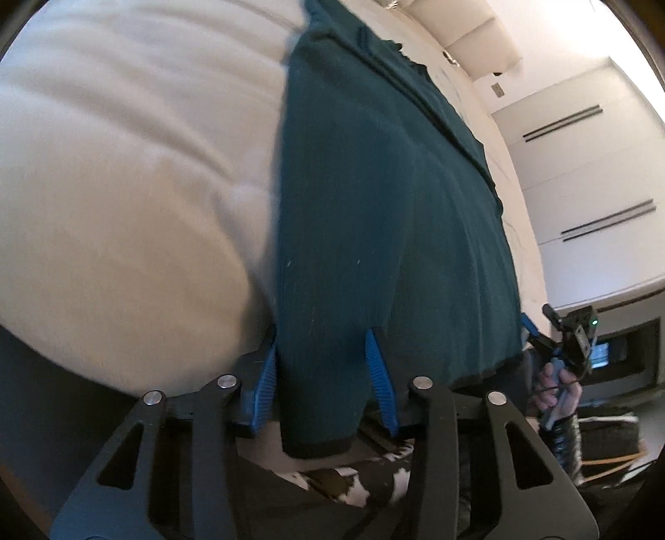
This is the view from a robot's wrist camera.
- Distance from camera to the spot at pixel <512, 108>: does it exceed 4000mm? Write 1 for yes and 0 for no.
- 0
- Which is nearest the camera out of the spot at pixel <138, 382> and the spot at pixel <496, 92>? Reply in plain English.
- Of the spot at pixel <138, 382> and the spot at pixel <496, 92>, nearest the camera position is the spot at pixel <138, 382>.
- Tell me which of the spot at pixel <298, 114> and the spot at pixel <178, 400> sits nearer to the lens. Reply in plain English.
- From the camera's viewpoint, the closer of the spot at pixel <298, 114> and the spot at pixel <178, 400> is the spot at pixel <178, 400>.
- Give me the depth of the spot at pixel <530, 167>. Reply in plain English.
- The spot at pixel <530, 167> is at a depth of 1746mm.
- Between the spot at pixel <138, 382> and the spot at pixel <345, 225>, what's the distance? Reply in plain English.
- Taking depth into account, the spot at pixel <138, 382> and the spot at pixel <345, 225> are 127mm apart.
